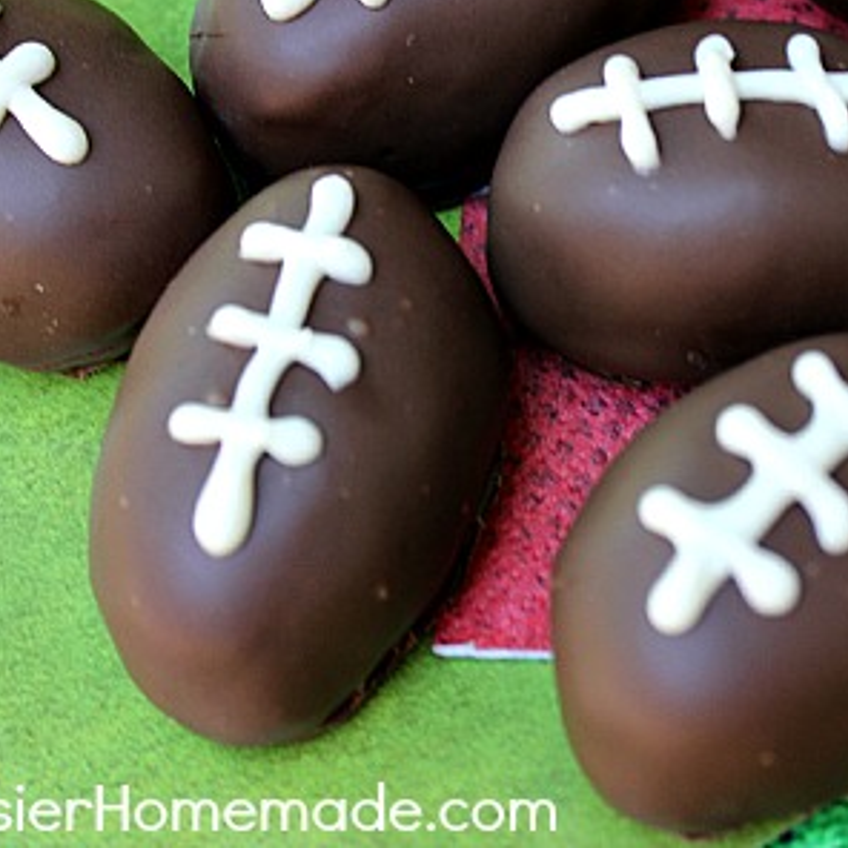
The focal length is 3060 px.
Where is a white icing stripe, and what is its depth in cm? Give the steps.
Pixel: (273, 362)
Edge pixels: (207, 551), (339, 176)
Size in the image = sqrt((339 - 207)^2 + (551 - 176)^2) = 398 px
True size ≈ 3.1 cm
Depth = focal length * true size / size in the image = 3060 * 3.1 / 398 = 23.8 cm
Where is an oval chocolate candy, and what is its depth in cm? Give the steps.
Pixel: (293, 456)
Edge pixels: (201, 731), (385, 181)
Size in the image = sqrt((385 - 201)^2 + (731 - 181)^2) = 580 px
True size ≈ 4.5 cm
Depth = focal length * true size / size in the image = 3060 * 4.5 / 580 = 23.7 cm
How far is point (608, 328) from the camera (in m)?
0.25
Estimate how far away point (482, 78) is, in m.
0.26
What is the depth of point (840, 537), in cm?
22.3
